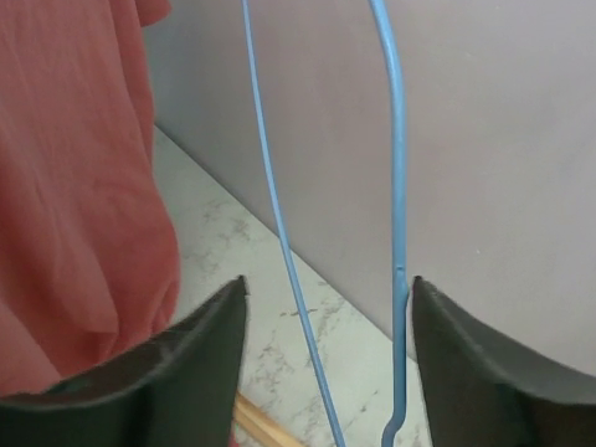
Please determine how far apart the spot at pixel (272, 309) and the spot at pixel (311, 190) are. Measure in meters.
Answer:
0.149
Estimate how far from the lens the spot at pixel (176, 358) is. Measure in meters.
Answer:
0.089
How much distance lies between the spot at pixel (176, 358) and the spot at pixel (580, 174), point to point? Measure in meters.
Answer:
0.341
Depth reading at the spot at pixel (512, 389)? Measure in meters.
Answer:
0.067
